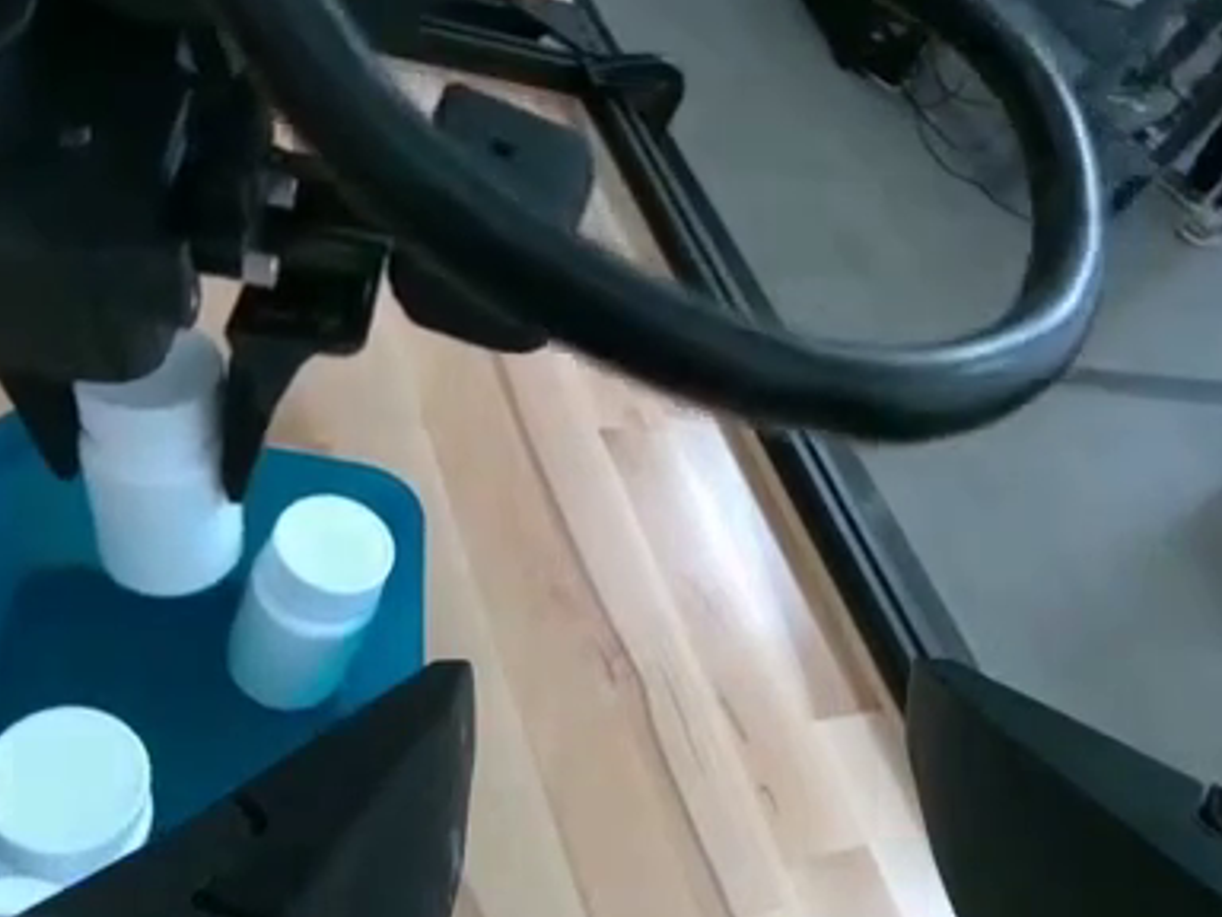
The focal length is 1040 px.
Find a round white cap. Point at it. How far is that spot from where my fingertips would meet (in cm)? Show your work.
Where the fingertips would meet: at (715, 717), depth ≈ 10.9 cm
Round white cap: at (329, 555), depth ≈ 30.1 cm
Ahead = object depth − fingertip depth = 30.1 − 10.9 = 19.2 cm
Right of the fingertips ≈ -9.3 cm
Down from the fingertips ≈ -1.4 cm
Distance = √(ahead² + right² + down²) = √(19.2² + (-9.3)² + (-1.4)²) = 21.4 cm
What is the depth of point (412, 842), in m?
0.084
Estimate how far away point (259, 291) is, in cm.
22.7
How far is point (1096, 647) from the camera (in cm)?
205.1
